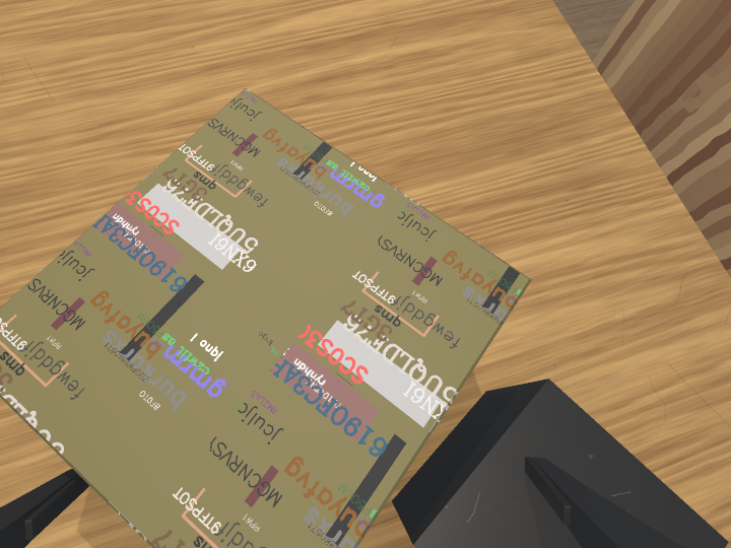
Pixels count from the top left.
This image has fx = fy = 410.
Input: Tell me the distance between the camera and the cube near (503, 498).
1: 2.0 inches
2: 4.0 inches
Output: 2
Input: Tell me the distance between the camera and the box near (252, 340).
1: 3.7 inches
2: 2.5 inches
Output: 1
Input: Tell me the distance between the camera and the spot at (519, 47).
1: 5.5 inches
2: 23.2 inches
3: 14.3 inches
4: 8.9 inches
Output: 4
Input: Tell me the distance between the camera and the spot at (309, 177).
1: 4.3 inches
2: 7.9 inches
3: 2.3 inches
4: 14.6 inches
Output: 1
